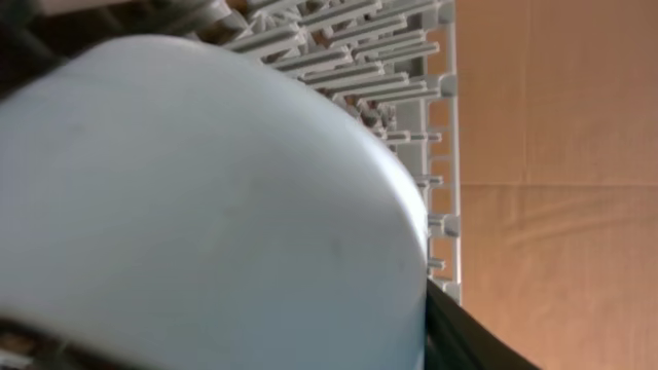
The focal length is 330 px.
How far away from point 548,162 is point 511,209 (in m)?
0.093

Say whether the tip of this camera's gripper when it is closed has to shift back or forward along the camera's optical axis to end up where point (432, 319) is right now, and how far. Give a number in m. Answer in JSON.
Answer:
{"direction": "back", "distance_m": 0.019}

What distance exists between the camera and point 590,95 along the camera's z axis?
490 millimetres

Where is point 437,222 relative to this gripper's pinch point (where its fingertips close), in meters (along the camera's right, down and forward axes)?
(0.155, 0.019, 0.368)

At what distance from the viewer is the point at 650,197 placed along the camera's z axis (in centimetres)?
46.0

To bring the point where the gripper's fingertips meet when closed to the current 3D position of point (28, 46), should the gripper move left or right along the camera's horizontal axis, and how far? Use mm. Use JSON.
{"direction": "left", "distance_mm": 137}

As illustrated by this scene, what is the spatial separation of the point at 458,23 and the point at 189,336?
67.1 centimetres

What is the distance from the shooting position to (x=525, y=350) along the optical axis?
0.570 metres

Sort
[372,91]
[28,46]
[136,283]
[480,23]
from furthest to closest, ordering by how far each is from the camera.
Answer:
[480,23] → [372,91] → [28,46] → [136,283]

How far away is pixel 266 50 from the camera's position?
0.671 ft

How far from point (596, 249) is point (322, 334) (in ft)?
1.959

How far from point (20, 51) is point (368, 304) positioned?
0.619 feet

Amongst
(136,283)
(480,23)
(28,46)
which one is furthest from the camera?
(480,23)

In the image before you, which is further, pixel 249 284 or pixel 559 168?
pixel 559 168

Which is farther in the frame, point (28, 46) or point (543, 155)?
point (543, 155)

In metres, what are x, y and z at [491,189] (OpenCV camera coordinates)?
(0.290, 0.011, 0.580)

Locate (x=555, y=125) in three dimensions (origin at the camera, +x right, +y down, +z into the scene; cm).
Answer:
(36.0, -9.0, 51.8)

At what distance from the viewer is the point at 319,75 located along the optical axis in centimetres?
31.2

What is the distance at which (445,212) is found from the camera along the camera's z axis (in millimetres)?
468

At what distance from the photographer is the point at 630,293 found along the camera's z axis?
483mm

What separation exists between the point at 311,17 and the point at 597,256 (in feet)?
1.757

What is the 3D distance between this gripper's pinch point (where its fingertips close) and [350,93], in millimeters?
313

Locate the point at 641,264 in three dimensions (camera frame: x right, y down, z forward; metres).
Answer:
(0.450, 0.116, 0.472)

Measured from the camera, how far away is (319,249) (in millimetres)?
77

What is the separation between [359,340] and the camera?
73mm

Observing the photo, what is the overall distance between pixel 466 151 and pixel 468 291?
0.259 metres
